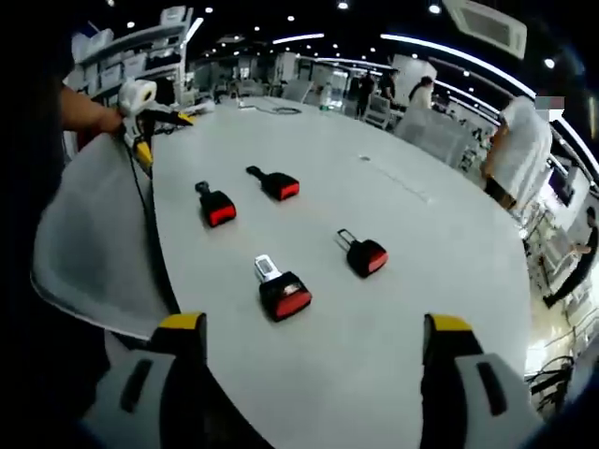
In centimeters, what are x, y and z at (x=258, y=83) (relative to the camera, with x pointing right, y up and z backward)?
(-125.5, 389.9, -418.8)

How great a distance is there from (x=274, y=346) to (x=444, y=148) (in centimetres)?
116.8

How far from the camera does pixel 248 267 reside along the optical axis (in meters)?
0.259

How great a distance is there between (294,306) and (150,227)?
31.5 centimetres

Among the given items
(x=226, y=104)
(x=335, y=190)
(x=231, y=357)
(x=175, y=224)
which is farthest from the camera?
(x=226, y=104)

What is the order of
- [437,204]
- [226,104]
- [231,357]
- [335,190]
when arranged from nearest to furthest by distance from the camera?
[231,357], [335,190], [437,204], [226,104]

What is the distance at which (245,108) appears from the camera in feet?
3.452

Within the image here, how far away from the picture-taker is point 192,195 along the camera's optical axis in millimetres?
355

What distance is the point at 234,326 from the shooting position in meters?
0.197

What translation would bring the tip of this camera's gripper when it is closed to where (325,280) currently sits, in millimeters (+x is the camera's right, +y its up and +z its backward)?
(23, -9, -138)

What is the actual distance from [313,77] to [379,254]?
6213 mm

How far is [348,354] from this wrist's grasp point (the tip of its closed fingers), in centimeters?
11.6

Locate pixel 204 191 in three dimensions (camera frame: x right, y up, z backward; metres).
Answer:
(-0.206, 0.075, -0.362)

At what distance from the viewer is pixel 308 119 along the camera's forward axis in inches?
37.12

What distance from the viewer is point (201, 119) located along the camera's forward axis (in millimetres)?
830

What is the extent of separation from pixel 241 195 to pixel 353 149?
0.476 meters

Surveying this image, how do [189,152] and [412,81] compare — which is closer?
[189,152]

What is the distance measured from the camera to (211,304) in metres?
0.211

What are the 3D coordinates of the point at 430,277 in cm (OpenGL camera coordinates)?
(21.6, -8.5, -28.6)

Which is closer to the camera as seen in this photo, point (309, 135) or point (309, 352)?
point (309, 352)

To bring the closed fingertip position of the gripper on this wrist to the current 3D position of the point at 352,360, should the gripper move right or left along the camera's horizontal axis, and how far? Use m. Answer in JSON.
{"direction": "right", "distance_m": 0.050}

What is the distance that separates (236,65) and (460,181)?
596.2 centimetres

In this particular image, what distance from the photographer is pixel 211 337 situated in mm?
182

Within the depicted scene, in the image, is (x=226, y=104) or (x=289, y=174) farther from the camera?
(x=226, y=104)

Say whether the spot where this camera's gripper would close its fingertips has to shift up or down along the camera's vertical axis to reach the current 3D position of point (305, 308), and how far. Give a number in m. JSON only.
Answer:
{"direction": "down", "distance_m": 0.037}

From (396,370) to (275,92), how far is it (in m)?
5.762

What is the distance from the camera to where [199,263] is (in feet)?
0.818
